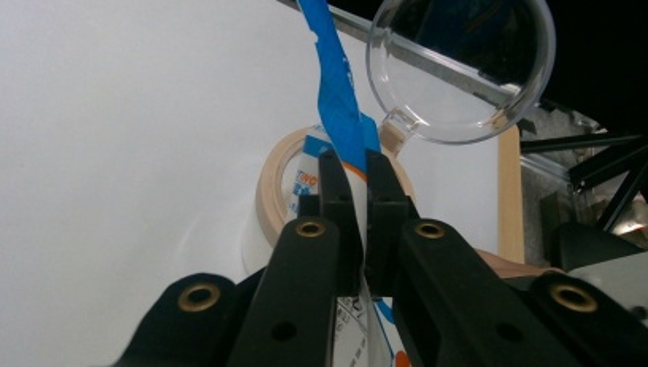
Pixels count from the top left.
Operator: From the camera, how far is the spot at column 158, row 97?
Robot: approx. 26.9 centimetres
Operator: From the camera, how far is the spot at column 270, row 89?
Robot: approx. 30.7 centimetres
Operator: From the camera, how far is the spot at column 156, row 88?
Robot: approx. 27.3 centimetres
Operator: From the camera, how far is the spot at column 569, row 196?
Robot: approx. 141.4 centimetres
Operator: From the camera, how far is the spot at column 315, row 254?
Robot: approx. 7.0 centimetres
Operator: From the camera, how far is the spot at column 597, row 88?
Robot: approx. 133.1 centimetres
